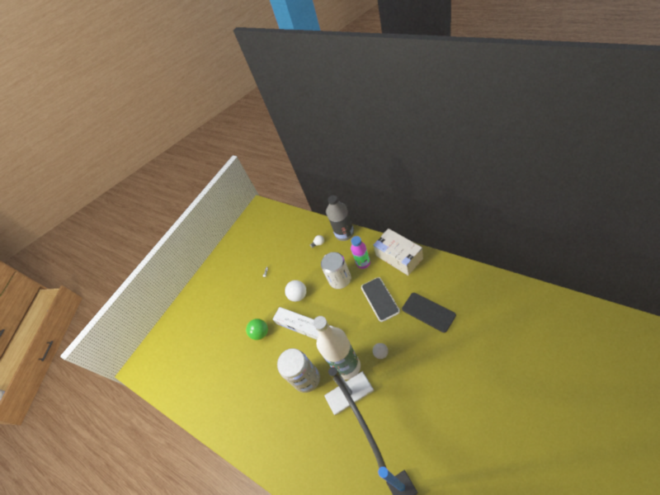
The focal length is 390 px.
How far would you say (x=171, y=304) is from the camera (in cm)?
139.5

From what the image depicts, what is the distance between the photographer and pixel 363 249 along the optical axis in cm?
121.2

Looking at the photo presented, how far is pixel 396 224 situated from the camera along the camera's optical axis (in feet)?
5.72

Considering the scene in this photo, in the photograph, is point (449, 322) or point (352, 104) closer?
point (449, 322)

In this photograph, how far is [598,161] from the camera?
3.345 ft

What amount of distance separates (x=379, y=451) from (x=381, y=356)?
323mm

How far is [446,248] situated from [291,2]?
1631mm

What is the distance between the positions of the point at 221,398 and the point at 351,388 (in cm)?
39.2

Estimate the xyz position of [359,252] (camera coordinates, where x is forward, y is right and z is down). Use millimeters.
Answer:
(1210, 90, 14)

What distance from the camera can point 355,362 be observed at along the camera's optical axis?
105.3 cm

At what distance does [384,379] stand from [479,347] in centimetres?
26.8

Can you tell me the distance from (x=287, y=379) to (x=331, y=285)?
0.35 metres

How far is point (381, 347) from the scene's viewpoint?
1.08m

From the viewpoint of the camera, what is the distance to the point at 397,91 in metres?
1.16

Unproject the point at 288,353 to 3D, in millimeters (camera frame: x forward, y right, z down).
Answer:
(1021, -108, 275)

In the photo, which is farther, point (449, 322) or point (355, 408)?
point (449, 322)

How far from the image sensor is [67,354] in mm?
1126

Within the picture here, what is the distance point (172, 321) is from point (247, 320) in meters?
0.28

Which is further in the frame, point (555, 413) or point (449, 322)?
point (449, 322)

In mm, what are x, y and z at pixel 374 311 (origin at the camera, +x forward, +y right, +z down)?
(1180, 135, 192)

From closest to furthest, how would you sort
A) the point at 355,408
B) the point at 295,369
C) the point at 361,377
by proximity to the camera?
the point at 355,408 < the point at 295,369 < the point at 361,377

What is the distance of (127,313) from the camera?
1.25 m

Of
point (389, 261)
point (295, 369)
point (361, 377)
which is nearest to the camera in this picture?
point (295, 369)
